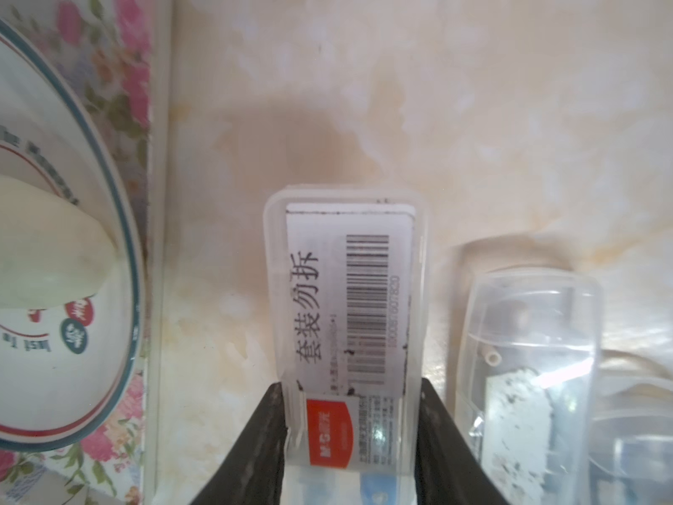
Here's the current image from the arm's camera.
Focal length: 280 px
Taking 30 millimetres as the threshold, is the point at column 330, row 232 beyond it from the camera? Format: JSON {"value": true}
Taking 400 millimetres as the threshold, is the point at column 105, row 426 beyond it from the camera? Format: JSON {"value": false}
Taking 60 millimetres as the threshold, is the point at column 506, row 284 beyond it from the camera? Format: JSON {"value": true}
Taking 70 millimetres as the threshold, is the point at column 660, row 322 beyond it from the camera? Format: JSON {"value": true}
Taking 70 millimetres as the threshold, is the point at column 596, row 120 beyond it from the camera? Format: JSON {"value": true}
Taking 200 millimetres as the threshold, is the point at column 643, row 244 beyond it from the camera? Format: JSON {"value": false}
